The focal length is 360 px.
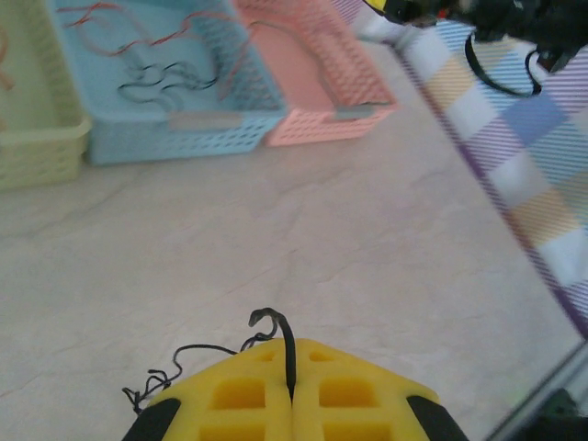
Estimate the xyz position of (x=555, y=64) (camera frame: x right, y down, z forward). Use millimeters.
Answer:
(212, -125, 284)

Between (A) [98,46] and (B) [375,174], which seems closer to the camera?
(A) [98,46]

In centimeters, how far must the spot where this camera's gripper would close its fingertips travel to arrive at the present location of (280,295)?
29.8

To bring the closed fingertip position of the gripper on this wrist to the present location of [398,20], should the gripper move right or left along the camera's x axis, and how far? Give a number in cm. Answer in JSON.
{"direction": "right", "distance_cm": 8.9}

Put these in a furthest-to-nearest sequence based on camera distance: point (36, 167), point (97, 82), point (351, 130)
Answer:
point (351, 130) → point (97, 82) → point (36, 167)

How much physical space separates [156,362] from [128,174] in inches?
7.55

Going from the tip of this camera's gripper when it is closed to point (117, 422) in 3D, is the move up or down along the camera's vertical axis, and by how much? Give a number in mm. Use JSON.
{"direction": "down", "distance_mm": 117}

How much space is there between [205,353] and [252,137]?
246mm

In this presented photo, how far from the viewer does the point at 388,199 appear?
0.55m

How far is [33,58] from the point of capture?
381 mm

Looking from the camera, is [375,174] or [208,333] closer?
[208,333]

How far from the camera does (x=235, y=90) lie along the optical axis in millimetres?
477

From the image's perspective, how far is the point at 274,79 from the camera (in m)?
0.43

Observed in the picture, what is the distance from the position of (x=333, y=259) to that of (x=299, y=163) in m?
0.15

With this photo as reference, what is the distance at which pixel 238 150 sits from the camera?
1.466 ft

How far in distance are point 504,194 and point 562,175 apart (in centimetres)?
10.6

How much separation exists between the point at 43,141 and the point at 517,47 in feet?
2.63

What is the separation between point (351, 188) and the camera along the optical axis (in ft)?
1.72

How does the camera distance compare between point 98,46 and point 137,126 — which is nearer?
point 137,126

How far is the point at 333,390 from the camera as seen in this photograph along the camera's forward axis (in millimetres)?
72

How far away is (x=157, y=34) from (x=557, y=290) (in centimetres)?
82.8

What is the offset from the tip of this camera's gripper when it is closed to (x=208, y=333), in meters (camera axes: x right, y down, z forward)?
(-0.076, 0.069, 0.241)

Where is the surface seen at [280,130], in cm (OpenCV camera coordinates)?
(-1.0, -11.5, 45.6)

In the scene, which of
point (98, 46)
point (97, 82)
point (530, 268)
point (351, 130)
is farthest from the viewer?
point (530, 268)

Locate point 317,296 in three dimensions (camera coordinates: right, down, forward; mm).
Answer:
(32, 84, 409)

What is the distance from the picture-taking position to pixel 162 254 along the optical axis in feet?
1.15

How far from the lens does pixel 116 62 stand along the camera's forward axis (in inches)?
17.08
